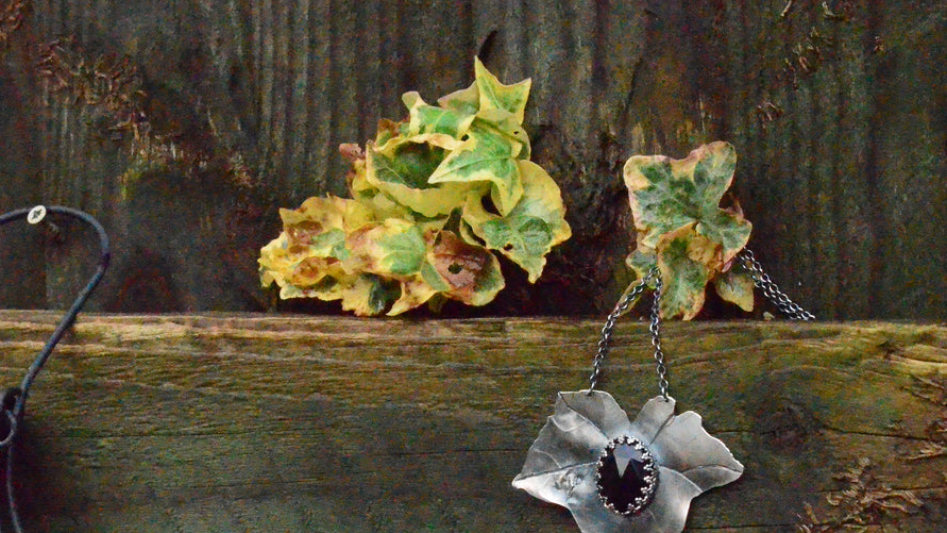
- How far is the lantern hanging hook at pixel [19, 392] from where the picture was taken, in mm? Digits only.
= 361
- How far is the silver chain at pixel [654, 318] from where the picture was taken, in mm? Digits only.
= 339
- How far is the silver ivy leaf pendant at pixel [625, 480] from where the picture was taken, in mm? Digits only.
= 337
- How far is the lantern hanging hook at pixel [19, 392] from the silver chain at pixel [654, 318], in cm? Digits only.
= 13.9
